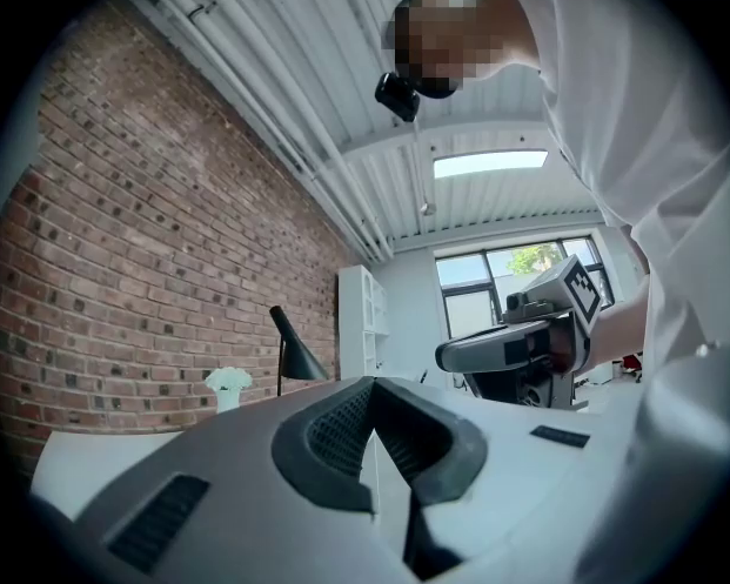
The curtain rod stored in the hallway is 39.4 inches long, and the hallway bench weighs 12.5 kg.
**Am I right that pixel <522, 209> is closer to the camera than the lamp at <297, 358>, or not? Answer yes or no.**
no

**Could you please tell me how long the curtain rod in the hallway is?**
39.4 inches.

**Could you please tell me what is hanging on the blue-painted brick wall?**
The brick wall is actually reddish-brown rather than blue, and nothing appears to be hanging on it.

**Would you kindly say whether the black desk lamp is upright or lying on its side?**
The black desk lamp is standing upright.

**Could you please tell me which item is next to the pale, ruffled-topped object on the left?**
A black lamp.

